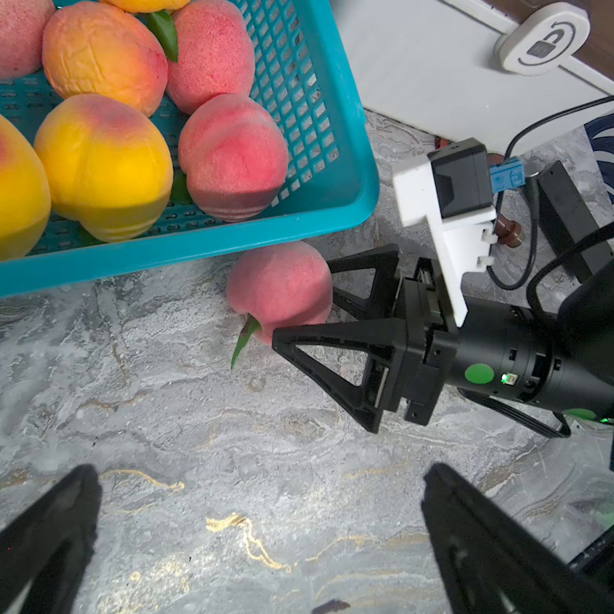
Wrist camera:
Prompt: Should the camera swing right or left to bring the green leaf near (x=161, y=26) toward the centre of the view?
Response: Left.

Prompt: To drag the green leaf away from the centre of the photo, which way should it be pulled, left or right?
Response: Left.

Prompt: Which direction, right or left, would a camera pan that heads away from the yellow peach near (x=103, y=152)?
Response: Right.

